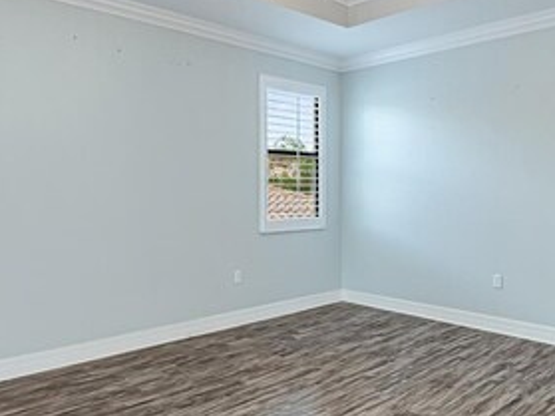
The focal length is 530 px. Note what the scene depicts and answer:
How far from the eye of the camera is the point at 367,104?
19.2ft

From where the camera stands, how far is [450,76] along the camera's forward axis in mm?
5042

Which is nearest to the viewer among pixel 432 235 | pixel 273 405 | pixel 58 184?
pixel 273 405

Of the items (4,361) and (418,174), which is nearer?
(4,361)

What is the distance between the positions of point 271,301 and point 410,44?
2.97 m

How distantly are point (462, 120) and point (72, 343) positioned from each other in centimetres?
387

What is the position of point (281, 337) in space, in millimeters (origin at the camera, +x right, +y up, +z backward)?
(56, -1123, -4736)

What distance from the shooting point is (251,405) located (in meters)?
3.32

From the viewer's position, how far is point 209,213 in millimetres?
4961

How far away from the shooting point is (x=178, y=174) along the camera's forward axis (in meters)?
4.75

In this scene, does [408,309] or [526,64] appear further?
[408,309]

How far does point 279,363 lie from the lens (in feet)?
13.3

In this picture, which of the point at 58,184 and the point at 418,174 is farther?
the point at 418,174

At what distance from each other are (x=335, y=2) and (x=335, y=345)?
301 centimetres

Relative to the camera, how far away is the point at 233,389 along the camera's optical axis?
3583 millimetres

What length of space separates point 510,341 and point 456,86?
239 centimetres

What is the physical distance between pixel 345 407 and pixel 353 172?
3.24 meters

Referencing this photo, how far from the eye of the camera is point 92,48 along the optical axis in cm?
422

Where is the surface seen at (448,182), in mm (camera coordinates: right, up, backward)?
(1692, 261, -5098)

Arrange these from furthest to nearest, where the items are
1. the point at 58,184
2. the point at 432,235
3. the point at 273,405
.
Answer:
the point at 432,235
the point at 58,184
the point at 273,405

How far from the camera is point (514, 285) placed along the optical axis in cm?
461

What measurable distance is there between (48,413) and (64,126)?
1997 mm

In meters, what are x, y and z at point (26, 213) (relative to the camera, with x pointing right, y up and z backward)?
(-1.76, -0.03, -3.95)
